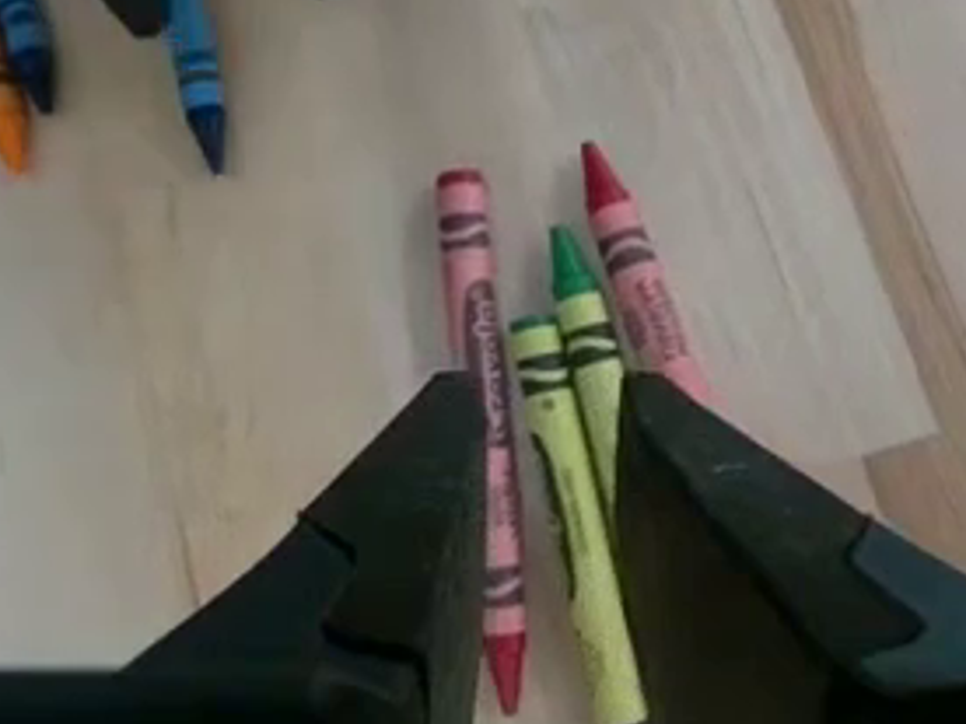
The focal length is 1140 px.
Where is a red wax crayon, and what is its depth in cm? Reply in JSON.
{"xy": [463, 201], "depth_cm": 20.1}
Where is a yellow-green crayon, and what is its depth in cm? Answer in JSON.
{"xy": [533, 341], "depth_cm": 19.3}
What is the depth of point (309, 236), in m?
0.212
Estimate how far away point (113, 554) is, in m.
0.208
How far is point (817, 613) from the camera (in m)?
0.064
